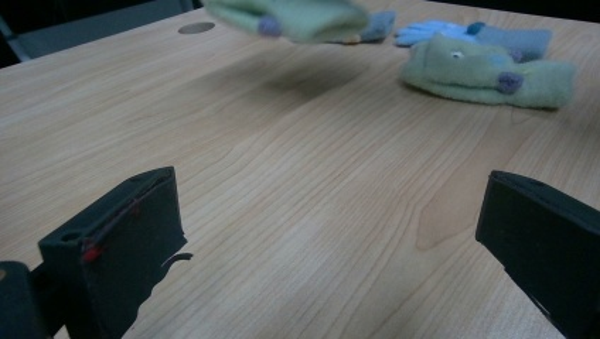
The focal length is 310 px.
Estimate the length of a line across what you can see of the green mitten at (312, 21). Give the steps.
Actual size ~ 10.9 cm
Endpoints: (222, 21), (368, 21)
Size in the image = 368 - 222 = 146 px
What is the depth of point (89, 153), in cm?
21.6
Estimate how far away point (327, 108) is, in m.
0.238
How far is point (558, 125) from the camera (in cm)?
20.2
